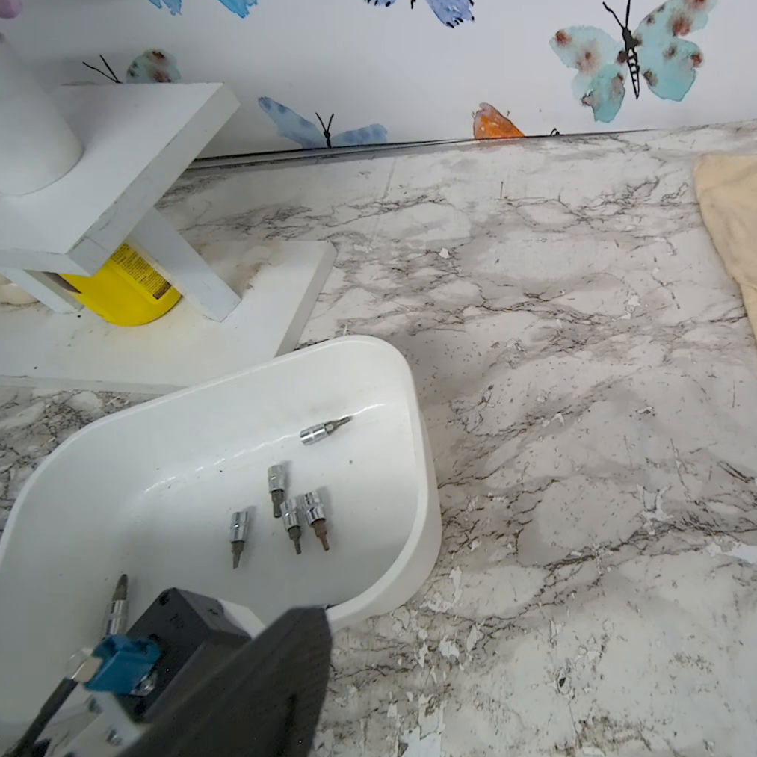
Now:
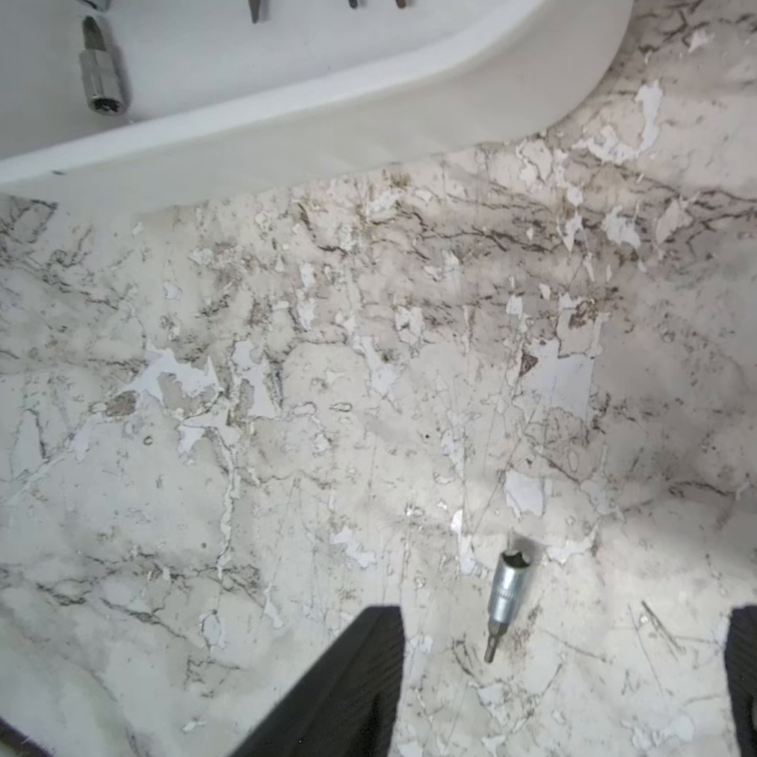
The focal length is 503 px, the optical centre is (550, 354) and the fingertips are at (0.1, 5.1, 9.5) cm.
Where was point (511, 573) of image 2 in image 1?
out of view
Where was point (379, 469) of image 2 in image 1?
out of view
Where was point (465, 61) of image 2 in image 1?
[384, 589]
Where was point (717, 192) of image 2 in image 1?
[493, 617]
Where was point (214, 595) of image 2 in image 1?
out of view
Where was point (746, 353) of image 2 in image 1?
[520, 704]
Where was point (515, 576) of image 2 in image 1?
out of view
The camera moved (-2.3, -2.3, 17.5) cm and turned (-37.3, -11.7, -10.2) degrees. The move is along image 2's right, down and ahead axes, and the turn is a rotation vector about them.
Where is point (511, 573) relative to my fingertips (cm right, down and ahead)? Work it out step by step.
Match in image 1: out of view, so can't triangulate
Depth by eye ≈ 15.3 cm
Right of the camera ≈ -1.2 cm
Down from the camera ≈ 6.2 cm
From the fingertips = (right, down, depth) - fingertips = (-1.2, 6.2, 15.3) - (0.1, 5.1, 9.5) = (-1.3, 1.1, 5.8) cm
If I closed now, would that point be between the fingertips? no
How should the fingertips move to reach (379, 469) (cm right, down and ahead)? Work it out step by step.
Match in image 1: out of view, so can't triangulate
Depth by eye ≈ 17.5 cm
Right of the camera ≈ -6.0 cm
Down from the camera ≈ 3.7 cm
From the fingertips = (right, down, depth) - fingertips = (-6.0, 3.7, 17.5) - (0.1, 5.1, 9.5) = (-6.1, -1.4, 8.0) cm
If I closed now, would that point be between the fingertips? no
